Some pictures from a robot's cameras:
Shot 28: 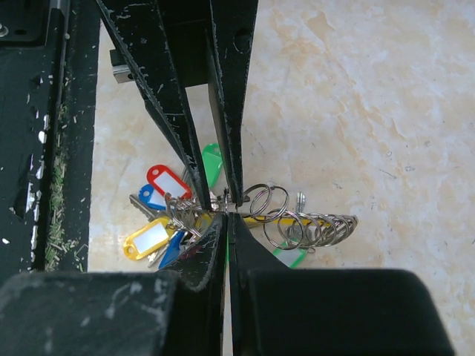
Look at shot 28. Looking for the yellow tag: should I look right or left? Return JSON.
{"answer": "left"}
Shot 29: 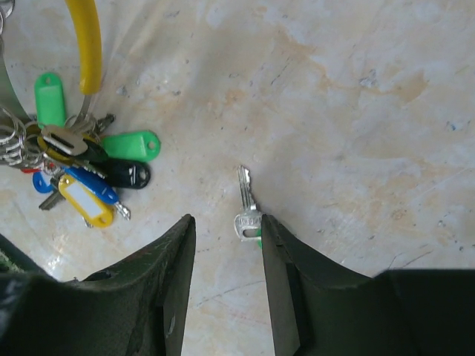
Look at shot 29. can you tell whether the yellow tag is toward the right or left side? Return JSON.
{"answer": "left"}
